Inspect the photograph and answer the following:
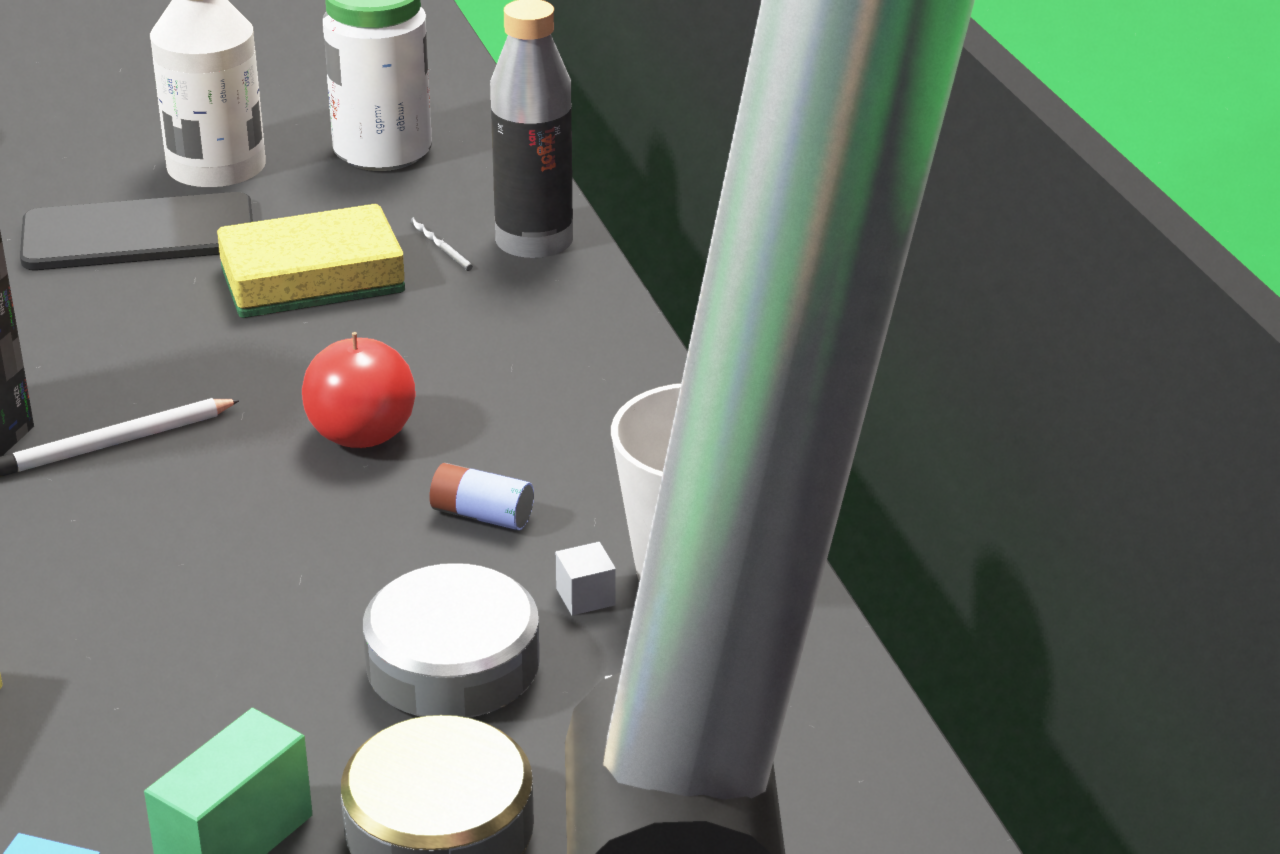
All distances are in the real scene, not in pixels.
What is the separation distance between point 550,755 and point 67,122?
2.449 ft

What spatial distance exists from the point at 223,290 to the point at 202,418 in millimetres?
148

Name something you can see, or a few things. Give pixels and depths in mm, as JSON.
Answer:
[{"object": "battery", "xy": [481, 496], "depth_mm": 1217}, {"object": "bottle", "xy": [531, 136], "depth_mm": 1419}]

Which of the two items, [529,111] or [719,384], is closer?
[719,384]

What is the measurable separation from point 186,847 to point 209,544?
10.11 inches

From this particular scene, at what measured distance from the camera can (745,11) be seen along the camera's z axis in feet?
4.89

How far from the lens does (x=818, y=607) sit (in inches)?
46.24

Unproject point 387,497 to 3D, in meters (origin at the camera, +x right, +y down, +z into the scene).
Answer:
(-0.137, 0.038, 1.252)

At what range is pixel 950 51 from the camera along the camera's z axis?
710mm

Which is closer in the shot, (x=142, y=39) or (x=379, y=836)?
(x=379, y=836)

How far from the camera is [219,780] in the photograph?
994 mm

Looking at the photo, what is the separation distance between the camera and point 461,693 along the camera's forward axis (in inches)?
42.83

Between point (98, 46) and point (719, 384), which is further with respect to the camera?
point (98, 46)

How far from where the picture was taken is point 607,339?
138.7 cm

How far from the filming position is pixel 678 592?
0.82 metres

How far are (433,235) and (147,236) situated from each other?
182mm

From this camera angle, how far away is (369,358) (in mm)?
1263

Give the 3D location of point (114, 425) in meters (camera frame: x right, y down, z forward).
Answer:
(-0.294, -0.001, 1.289)
